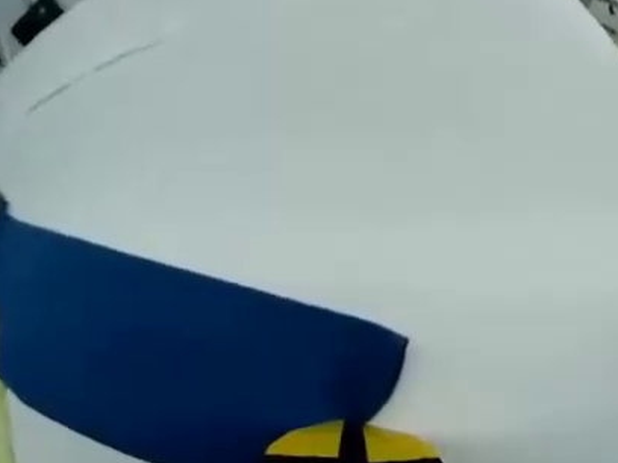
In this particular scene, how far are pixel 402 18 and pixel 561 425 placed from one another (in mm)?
272

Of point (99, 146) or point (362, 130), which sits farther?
point (99, 146)

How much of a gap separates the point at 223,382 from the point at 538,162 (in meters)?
0.185

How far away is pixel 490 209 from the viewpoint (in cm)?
12.9

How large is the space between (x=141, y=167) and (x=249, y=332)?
130 mm

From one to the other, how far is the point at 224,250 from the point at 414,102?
0.125 metres

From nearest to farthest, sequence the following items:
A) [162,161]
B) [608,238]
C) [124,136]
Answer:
[608,238], [162,161], [124,136]

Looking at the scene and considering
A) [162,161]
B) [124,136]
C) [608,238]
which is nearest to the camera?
[608,238]

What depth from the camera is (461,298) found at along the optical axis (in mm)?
117

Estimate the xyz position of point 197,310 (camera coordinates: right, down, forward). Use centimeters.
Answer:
(-5.1, 3.4, 13.5)

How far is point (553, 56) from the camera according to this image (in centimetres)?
16.5

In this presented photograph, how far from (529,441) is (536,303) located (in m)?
0.061

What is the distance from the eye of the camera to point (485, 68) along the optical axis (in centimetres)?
16.5

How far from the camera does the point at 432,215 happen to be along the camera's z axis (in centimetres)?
13.3

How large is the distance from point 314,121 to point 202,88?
95mm

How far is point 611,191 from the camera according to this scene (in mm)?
119

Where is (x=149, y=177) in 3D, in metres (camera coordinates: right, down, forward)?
(-0.097, -0.035, 0.177)

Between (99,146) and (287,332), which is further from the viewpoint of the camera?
(99,146)

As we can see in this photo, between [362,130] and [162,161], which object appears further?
[162,161]

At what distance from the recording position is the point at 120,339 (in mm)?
138

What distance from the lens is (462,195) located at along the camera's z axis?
5.28 inches

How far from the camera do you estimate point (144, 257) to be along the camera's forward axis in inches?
6.12

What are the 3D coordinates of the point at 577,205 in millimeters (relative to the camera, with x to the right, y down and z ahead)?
(134, -20, 121)
